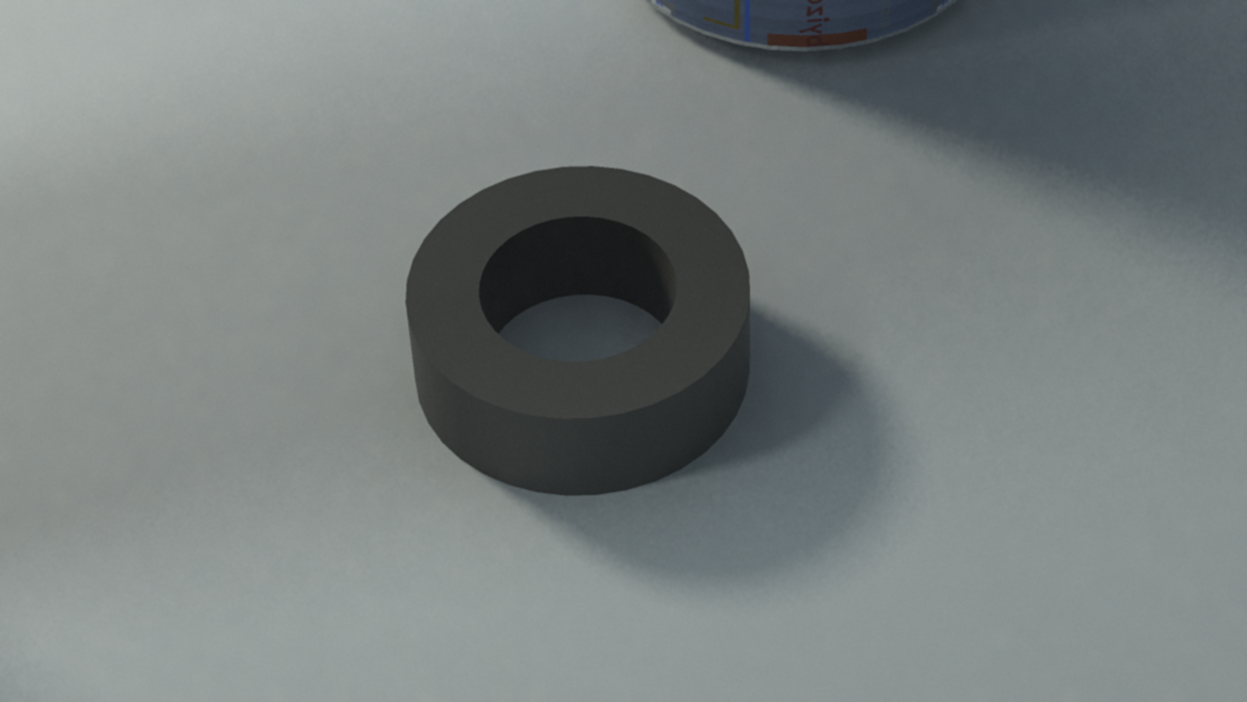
The camera is separated from the spot at pixel x=142, y=231 by 50 cm.
In this image, the depth of the spot at pixel x=1022, y=158 is roughly 51 cm.
Relative to the camera, the spot at pixel x=358, y=622 sits at a depth of 44 cm.
In this image, the depth of the spot at pixel x=101, y=201 is roughly 51 cm.
The spot at pixel x=530, y=357 appears at a camera distance of 45 cm.
The camera sees the spot at pixel x=572, y=177 at a depth of 48 cm.
